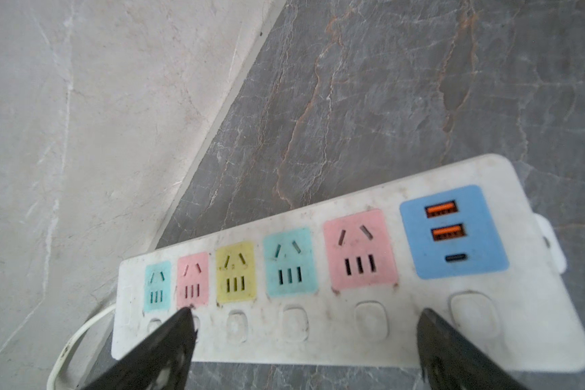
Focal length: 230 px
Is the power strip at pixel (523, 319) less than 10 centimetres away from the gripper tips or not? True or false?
True
